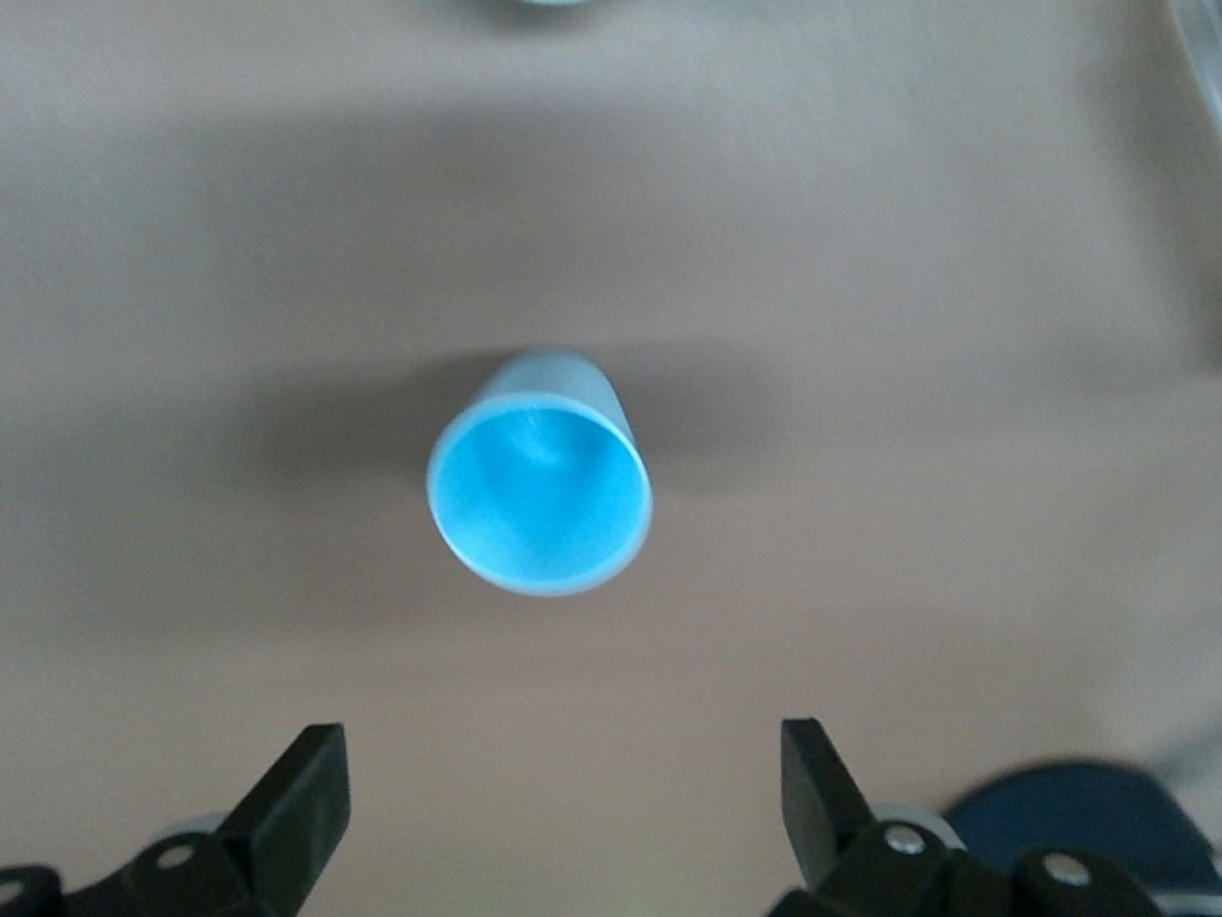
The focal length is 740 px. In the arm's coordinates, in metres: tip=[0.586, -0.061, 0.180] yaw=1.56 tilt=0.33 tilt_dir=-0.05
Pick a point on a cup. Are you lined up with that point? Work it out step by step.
Cup: at (541, 497)
Going straight down, the gripper lands at: (591, 418)
Gap right in the picture: about -0.022 m
Gap up in the picture: about -0.030 m
Picture right, in the arm's axes = (cos(yaw), sin(yaw)) = (cos(1.56), sin(1.56)) = (0.011, 1.000)
Picture up, in the arm's axes = (-sin(yaw), cos(yaw)) = (-1.000, 0.011)
Move = gap right * picture right + gap up * picture up = -0.022 * (0.011, 1.000) + (-0.030) * (-1.000, 0.011) = (0.030, -0.022) m
New position = tip + move = (0.586, -0.061) + (0.030, -0.022) = (0.616, -0.083) m
Length of the move = sqrt(0.030^2 + (-0.022)^2) = 0.037 m
Lined up (within 0.02 m)? 0.037 >= 0.02, so no
